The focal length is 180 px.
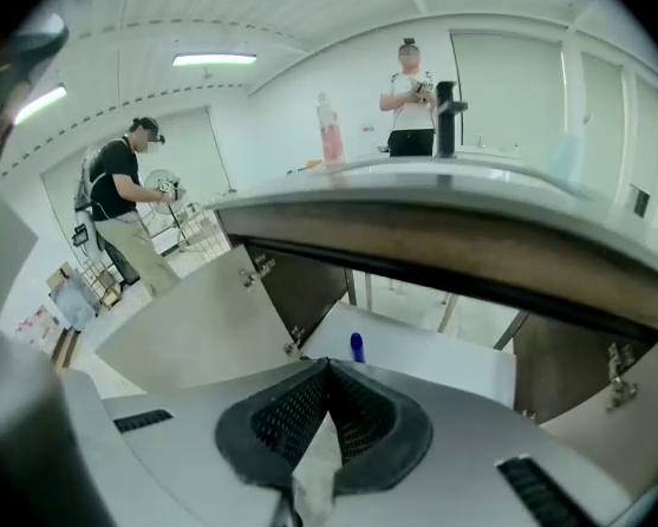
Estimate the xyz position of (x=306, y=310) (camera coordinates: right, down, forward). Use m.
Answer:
(-0.078, 0.161, 0.596)

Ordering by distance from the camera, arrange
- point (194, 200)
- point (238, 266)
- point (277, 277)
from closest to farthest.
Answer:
point (238, 266) < point (277, 277) < point (194, 200)

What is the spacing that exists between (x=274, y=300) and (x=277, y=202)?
1.081 ft

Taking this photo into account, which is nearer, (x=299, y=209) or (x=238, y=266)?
(x=299, y=209)

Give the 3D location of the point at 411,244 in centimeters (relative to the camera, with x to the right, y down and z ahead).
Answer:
(6.9, -1.7, 14.0)

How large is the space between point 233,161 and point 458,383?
4.699 m

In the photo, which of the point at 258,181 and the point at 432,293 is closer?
the point at 432,293

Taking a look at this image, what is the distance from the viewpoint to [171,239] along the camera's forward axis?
2636mm

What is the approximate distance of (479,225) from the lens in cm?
10.0

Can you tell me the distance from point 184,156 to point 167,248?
187.5 cm

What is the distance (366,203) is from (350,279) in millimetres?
678

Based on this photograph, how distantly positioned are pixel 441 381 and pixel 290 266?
0.557m

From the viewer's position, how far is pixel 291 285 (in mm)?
510

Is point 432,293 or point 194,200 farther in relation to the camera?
point 194,200

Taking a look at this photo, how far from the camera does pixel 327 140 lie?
45.1 centimetres

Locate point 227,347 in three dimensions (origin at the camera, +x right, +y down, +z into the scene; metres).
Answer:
(-0.237, 0.193, 0.353)

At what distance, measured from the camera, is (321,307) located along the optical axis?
0.676 m

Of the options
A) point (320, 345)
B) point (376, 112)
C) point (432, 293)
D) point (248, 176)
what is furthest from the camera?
point (248, 176)

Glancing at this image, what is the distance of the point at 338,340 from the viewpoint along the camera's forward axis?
23.22 inches

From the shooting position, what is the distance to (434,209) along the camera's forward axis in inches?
4.49

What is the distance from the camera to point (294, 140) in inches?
127.76

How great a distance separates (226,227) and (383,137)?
282.4cm

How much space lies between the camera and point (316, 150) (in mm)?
3135
